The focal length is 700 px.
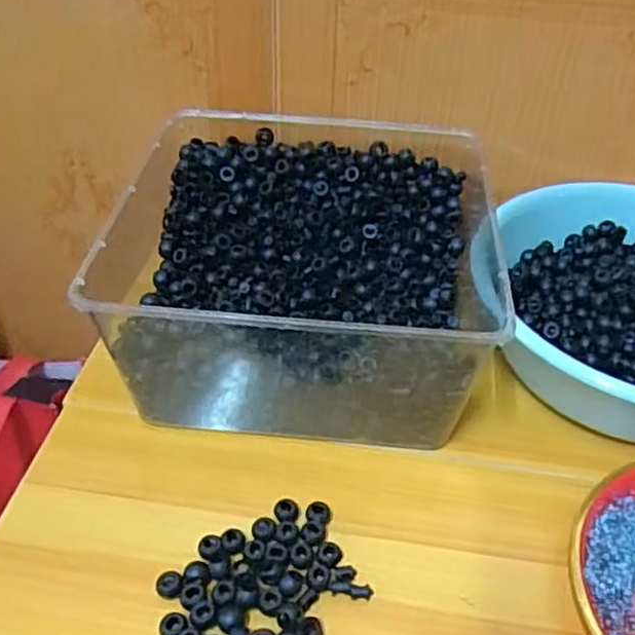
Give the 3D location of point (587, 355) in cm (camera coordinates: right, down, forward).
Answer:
(22.6, 3.2, 58.3)

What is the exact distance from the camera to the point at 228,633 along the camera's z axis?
1.408 feet

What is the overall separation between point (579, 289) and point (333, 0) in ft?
1.06

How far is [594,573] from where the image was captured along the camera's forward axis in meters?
0.46

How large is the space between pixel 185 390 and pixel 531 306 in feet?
1.01

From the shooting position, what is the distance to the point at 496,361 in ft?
1.99

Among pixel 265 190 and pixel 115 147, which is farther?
pixel 115 147

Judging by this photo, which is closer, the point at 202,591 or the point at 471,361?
the point at 202,591

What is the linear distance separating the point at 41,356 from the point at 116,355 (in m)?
0.44

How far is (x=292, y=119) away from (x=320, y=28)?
86 mm

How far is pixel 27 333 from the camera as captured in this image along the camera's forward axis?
87.0 centimetres

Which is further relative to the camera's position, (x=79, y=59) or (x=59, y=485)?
(x=79, y=59)

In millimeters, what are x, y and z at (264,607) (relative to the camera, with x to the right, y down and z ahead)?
(-34, 185, 441)

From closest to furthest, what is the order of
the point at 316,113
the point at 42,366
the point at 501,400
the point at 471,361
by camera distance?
the point at 471,361
the point at 501,400
the point at 316,113
the point at 42,366

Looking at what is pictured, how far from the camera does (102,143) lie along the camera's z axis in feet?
2.31

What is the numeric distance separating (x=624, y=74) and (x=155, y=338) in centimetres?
45.0

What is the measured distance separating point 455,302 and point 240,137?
256mm

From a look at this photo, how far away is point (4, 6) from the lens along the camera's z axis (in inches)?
24.17

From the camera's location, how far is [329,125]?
26.06 inches

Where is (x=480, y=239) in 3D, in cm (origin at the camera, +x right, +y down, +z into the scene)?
(13.5, -6.4, 58.2)

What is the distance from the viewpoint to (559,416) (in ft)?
1.89

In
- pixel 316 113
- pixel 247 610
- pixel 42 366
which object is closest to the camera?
pixel 247 610

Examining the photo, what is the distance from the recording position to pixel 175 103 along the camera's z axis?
66.2cm
